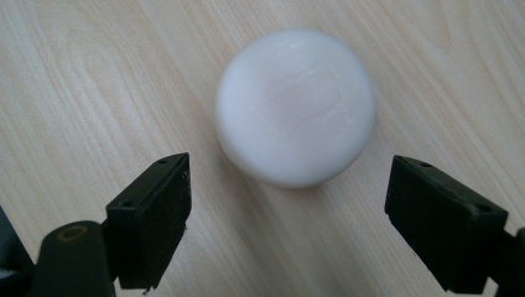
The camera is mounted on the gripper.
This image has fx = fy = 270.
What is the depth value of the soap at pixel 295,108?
10.3 centimetres
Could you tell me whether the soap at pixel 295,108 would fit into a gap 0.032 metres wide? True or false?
false
